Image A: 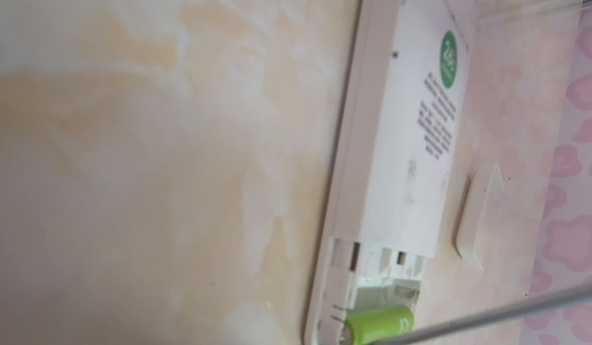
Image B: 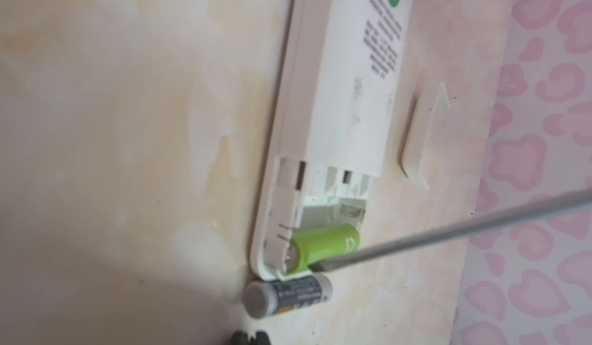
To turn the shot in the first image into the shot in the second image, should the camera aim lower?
yes

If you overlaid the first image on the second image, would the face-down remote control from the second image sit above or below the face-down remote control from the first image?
above

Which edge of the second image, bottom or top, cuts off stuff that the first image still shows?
top

